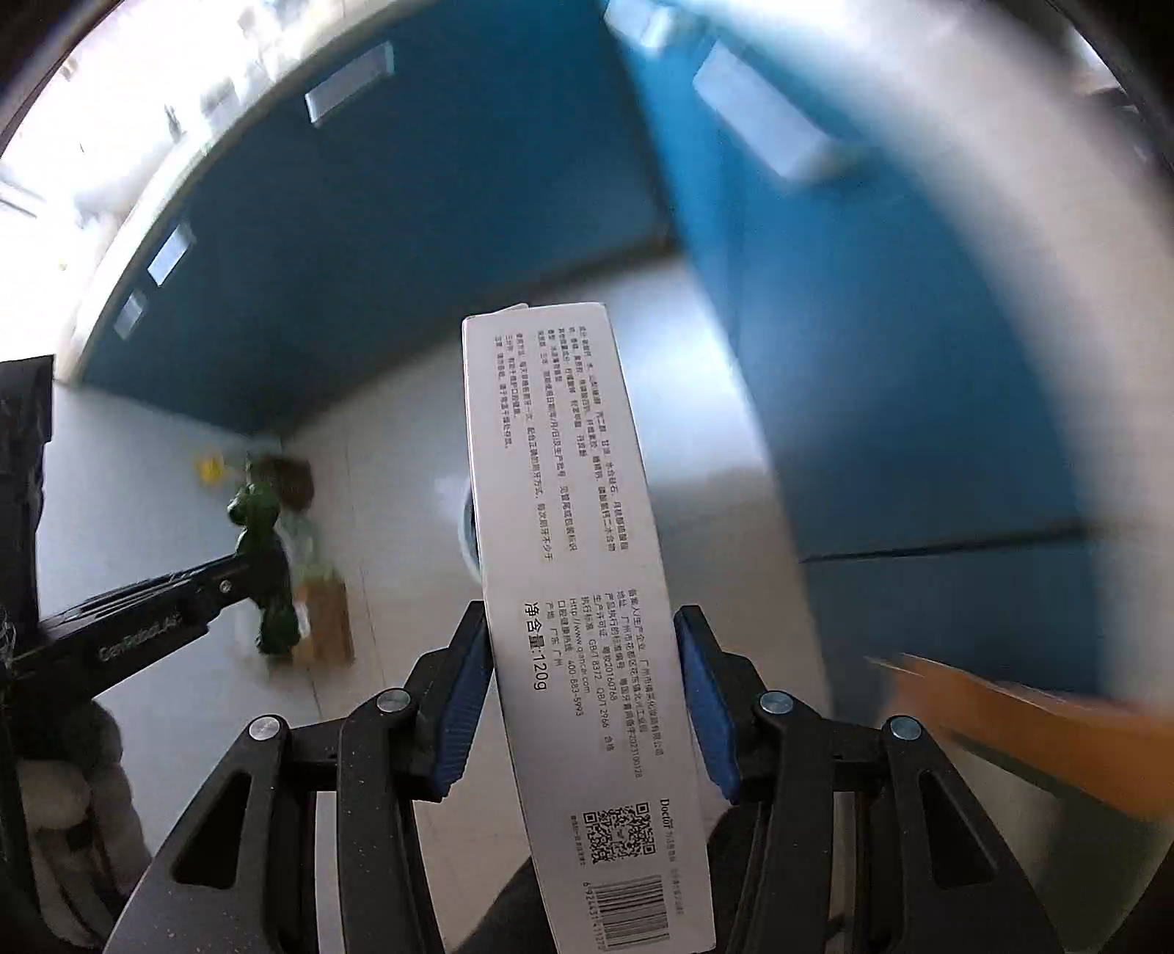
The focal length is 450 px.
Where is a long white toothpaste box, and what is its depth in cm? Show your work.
Location: (558, 470)
Endpoints: (493, 649), (671, 618)
Apparent span = sqrt((671 - 493)^2 + (649 - 618)^2) = 181 px
True span: about 4.7 cm
Distance = focal length * true span / apparent span = 450 * 4.7 / 181 = 11.7 cm
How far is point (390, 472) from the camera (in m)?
1.04
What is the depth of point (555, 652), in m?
0.11
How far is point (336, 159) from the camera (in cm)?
43.5
